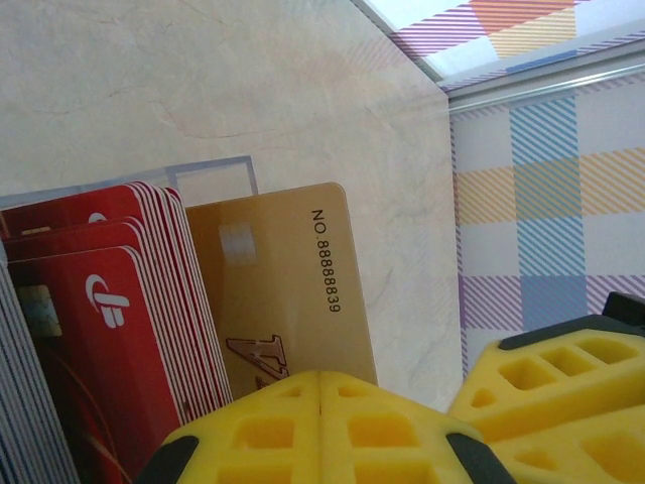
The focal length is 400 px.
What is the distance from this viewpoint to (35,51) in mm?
145

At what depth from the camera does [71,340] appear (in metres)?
0.08

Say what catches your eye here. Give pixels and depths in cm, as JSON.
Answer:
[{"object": "gold card", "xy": [272, 282], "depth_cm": 10.0}]

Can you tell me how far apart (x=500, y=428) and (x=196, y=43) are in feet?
0.71

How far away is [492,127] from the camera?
2.125ft

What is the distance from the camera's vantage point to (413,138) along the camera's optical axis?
47.2 cm

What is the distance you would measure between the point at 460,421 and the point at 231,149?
194mm

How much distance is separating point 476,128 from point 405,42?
0.26m

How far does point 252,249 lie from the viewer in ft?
0.33

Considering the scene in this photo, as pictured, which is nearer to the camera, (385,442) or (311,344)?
(385,442)

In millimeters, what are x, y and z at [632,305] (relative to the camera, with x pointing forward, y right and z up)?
(123, 100, -19)

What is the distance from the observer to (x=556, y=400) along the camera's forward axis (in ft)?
0.28

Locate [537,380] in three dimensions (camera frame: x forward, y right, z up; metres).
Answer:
(0.097, 0.054, -0.034)

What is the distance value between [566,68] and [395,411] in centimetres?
66.5

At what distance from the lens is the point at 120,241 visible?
72 mm

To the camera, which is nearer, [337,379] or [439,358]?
[337,379]

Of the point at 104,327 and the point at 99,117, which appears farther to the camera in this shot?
the point at 99,117

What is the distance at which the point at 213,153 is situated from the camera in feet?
0.70
